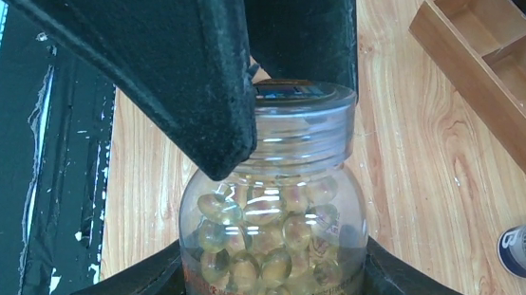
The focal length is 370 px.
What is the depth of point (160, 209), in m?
0.348
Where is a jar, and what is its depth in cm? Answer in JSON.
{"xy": [273, 235], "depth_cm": 8.0}
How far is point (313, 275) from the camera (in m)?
0.084
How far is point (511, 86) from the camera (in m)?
0.425
